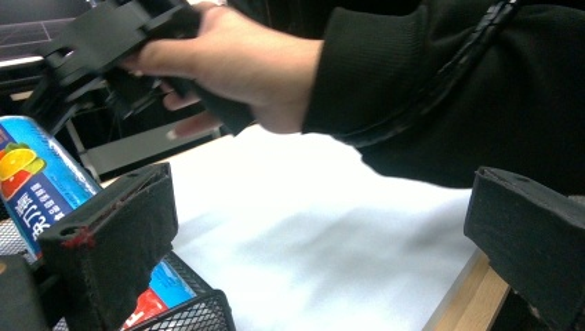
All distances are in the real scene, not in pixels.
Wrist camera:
Point x=473, y=62 and point x=374, y=142 sit about 7 centimeters from each other.
Along the camera's viewing axis, point x=501, y=317 is 20 centimeters out.
Between point x=413, y=151 and point x=291, y=246, the lens is nearest to point x=413, y=151.
From the viewpoint of this photo, point x=403, y=109 is 18 centimeters away.
